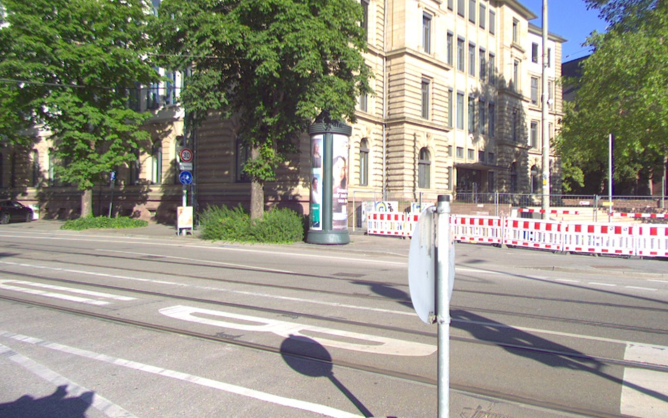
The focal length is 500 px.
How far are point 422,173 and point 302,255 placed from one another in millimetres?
20473

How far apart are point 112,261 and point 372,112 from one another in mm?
22522

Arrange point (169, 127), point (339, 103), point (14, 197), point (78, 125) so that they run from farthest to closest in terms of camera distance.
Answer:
point (14, 197) > point (169, 127) > point (78, 125) > point (339, 103)

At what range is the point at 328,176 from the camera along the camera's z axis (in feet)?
59.5

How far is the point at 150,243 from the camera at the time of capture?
20282 mm

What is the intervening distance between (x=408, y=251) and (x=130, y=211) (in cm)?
2351

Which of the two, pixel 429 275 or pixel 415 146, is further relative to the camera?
pixel 415 146

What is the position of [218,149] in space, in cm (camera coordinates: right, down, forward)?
(-662, -332, 2871)

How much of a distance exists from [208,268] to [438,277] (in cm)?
516

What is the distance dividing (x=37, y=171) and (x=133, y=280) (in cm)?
3675

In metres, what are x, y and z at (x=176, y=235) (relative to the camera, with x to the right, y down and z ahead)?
(-7.33, 1.18, 23.59)

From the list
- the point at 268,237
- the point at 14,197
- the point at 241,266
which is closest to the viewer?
the point at 241,266

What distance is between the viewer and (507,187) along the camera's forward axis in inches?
1708

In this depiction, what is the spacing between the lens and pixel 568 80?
28.7m

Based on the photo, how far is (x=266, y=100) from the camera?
20568 mm

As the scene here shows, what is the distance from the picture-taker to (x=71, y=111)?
24394mm

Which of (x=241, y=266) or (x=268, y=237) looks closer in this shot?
(x=241, y=266)

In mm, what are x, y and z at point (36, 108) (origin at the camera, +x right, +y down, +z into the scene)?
(-15429, -5080, 26331)

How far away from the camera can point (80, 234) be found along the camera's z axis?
24726mm

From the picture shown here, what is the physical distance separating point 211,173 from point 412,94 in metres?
14.0

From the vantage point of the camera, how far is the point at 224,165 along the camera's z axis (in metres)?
28.5

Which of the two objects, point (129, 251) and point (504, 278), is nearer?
point (504, 278)

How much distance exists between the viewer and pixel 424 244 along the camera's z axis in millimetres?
19661
